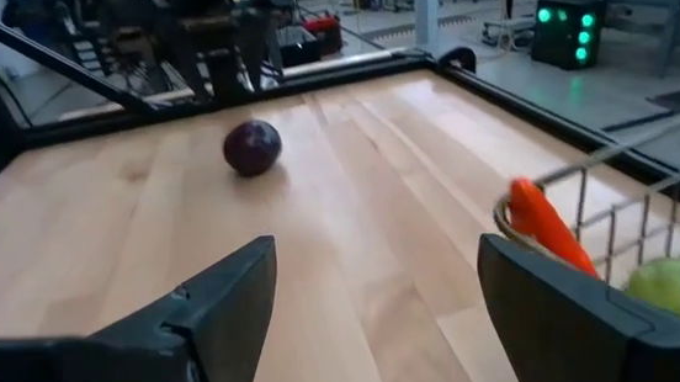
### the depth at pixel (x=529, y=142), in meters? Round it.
0.46 meters

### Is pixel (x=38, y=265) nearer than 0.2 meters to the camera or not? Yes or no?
No

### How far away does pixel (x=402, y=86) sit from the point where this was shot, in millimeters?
690 millimeters

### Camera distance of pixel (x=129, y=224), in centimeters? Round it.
42 centimeters

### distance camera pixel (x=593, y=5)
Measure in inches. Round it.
127 inches

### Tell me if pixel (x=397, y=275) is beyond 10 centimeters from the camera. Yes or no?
Yes

